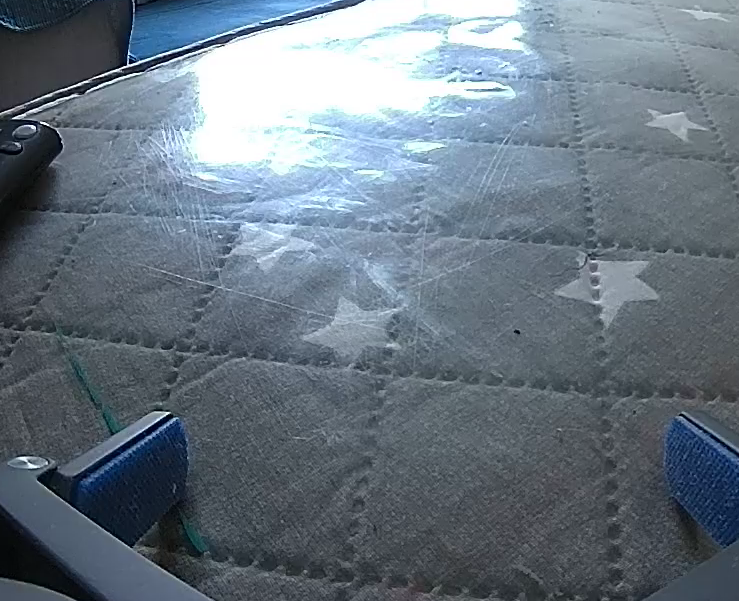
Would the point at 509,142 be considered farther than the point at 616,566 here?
Yes

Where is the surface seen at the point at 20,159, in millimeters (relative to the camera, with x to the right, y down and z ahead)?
(-124, -47, 239)

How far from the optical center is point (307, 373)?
6.90 inches

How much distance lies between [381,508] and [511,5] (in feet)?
0.988

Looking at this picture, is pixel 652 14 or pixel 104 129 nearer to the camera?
pixel 104 129

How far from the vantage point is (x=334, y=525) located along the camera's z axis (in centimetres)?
15.0

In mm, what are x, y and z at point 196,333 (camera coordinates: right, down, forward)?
(-46, 9, 195)

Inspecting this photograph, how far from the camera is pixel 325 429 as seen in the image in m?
0.163

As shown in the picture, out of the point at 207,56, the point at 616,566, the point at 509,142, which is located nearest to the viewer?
the point at 616,566

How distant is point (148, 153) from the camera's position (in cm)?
26.6

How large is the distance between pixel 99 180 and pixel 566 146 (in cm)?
16.9

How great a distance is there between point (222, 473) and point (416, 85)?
7.56 inches

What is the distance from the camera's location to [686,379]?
0.174 metres

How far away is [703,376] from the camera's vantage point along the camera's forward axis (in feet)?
0.568

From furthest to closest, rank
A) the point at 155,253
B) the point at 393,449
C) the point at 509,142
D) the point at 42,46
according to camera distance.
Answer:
the point at 42,46 → the point at 509,142 → the point at 155,253 → the point at 393,449

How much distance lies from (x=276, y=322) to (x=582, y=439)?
0.264 ft

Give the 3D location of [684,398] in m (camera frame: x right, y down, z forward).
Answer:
(0.076, 0.025, 0.169)

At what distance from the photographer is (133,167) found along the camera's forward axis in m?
0.259

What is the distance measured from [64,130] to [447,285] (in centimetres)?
18.3

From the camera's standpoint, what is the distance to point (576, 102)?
0.925 feet

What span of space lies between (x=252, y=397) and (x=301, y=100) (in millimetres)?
157

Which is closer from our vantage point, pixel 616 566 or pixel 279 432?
pixel 616 566

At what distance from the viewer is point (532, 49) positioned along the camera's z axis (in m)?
0.320
